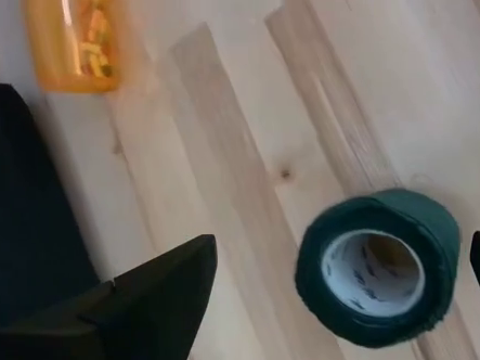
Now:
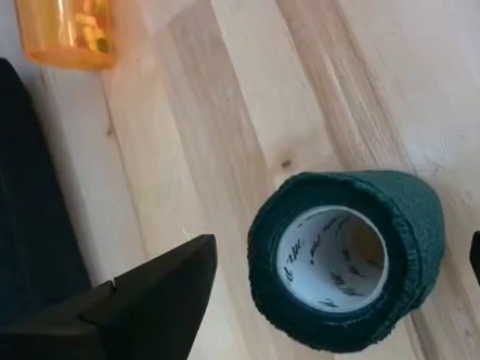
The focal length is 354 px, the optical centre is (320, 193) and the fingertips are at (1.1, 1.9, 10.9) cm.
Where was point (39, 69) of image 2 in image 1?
[42, 92]
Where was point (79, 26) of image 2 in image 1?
[85, 54]
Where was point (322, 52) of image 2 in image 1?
[313, 77]
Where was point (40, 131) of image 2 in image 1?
[45, 149]
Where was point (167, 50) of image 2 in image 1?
[169, 73]
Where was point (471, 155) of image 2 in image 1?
[444, 162]
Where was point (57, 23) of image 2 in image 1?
[66, 53]
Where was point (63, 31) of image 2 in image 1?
[71, 62]
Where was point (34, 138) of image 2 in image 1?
[42, 157]
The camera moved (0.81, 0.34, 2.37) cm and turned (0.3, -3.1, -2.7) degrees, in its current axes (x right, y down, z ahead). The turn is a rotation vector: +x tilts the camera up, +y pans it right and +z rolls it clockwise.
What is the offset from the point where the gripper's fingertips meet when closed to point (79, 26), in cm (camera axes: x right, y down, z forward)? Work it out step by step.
Same point in image 1: (85, 54)
Lens distortion: small
With the camera's turn undone = (85, 54) rotated by (-0.3, 3.1, 2.7) degrees = (119, 51)
Shift in x = 119 − 79 = 40 px
Pixels from centre = 119 − 320 = -201 px
Depth = (focal length × move right − pixels from centre × move ahead) ÷ shift = (354 × 0.81 − (-201) × 2.37) ÷ 40 = (286.74 − (-476.37)) ÷ 40 = 763.11 ÷ 40 = 19.1 cm
Right of the camera ≈ -13.2 cm
Down from the camera ≈ -9.1 cm
Offset = (right, down, depth) − fingertips = (-13.2, -9.1, 19.1) − (1.1, 1.9, 10.9) = (-14.3, -11.0, 8.2) cm
Between the fingers? no
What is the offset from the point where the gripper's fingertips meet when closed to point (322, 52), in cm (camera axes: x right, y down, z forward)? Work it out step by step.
Same point in image 1: (313, 77)
Lens distortion: small
With the camera's turn undone = (313, 77) rotated by (-0.3, 3.1, 2.7) degrees = (338, 79)
Shift in y = 79 − 52 = 27 px
Pixels from centre = 79 − 193 = -114 px
Depth = (focal length × move down − pixels from centre × move ahead) ÷ shift = (354 × 0.34 − (-114) × 2.37) ÷ 27 = (120.36 − (-270.18)) ÷ 27 = 390.54 ÷ 27 = 14.5 cm
Right of the camera = (x − centre x) × depth ÷ focal length = (322 − 320) × 14.5 ÷ 354 = 0.1 cm
Down from the camera = (y − centre y) × depth ÷ focal length = (52 − 193) × 14.5 ÷ 354 = -5.8 cm
Offset = (right, down, depth) − fingertips = (0.1, -5.8, 14.5) − (1.1, 1.9, 10.9) = (-1.0, -7.7, 3.6) cm
Between the fingers? no
